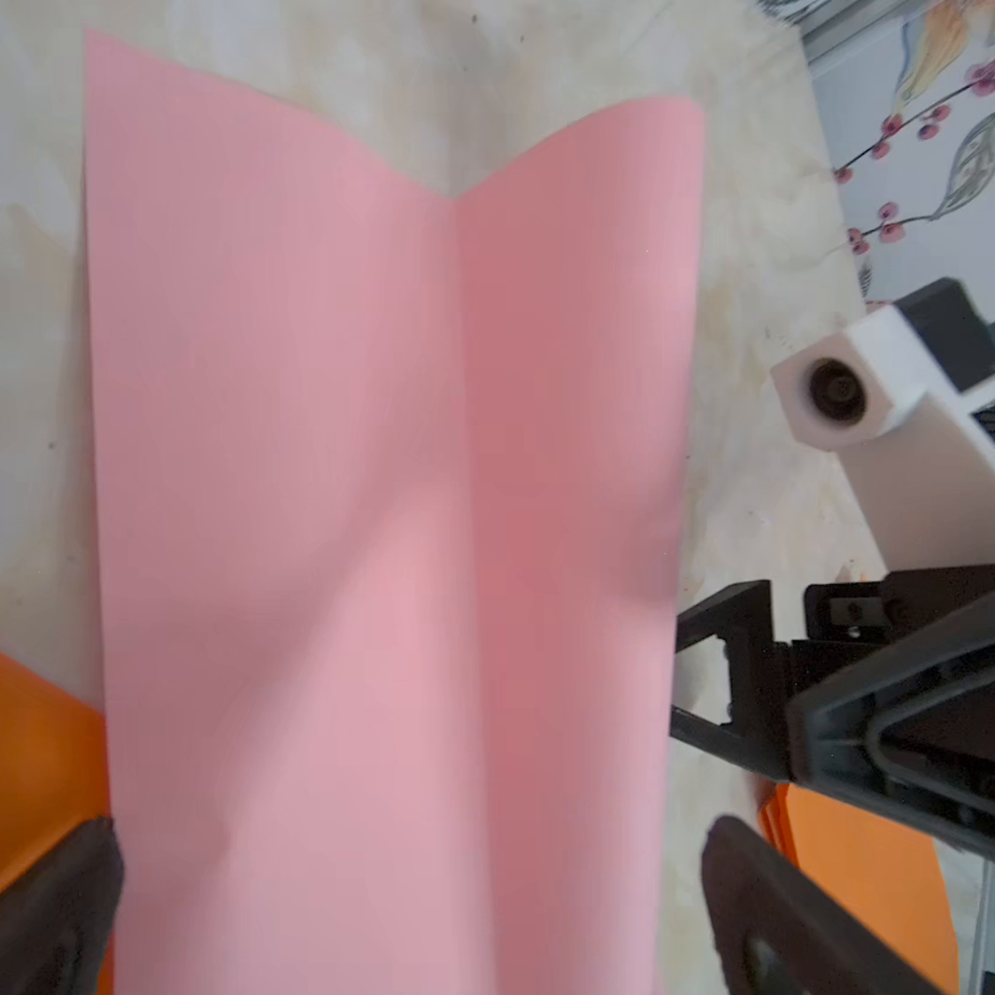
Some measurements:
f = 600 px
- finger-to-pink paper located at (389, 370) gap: 10.4 centimeters.
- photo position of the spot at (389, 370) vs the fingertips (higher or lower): Higher.
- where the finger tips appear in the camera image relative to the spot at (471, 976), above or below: Above.
